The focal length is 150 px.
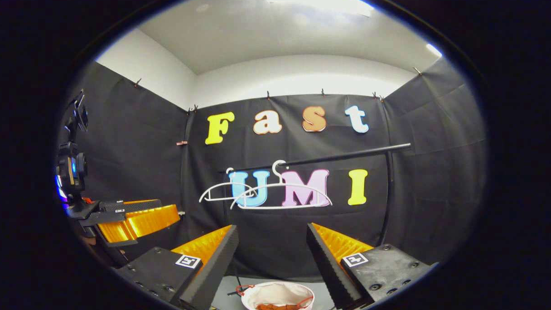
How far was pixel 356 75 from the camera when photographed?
1.578m

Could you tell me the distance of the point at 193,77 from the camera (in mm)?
1937

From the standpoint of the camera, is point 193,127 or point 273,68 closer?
point 193,127

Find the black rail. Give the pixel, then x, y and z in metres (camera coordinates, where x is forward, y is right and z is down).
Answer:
(342, 156), at (0.370, 0.188, 0.002)

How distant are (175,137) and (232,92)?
1.096 metres

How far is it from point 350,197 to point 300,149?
0.565 m

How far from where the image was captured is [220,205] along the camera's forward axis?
3.524 ft

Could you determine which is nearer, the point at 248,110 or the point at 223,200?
the point at 223,200

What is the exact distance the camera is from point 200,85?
6.378ft

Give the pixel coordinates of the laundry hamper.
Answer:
(257, 296)

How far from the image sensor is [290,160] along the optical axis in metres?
1.083

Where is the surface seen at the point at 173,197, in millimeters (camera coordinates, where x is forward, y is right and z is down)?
(958, -882, 411)

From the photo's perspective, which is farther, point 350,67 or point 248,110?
point 350,67

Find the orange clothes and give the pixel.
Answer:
[277,308]

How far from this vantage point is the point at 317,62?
174.1cm

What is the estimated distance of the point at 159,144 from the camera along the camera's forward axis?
930 mm

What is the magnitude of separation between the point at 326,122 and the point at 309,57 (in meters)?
1.654

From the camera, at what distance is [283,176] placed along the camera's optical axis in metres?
1.048

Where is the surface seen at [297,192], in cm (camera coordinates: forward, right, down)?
(101.4, 16.3, 31.4)

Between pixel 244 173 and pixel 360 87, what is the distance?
1.916 m
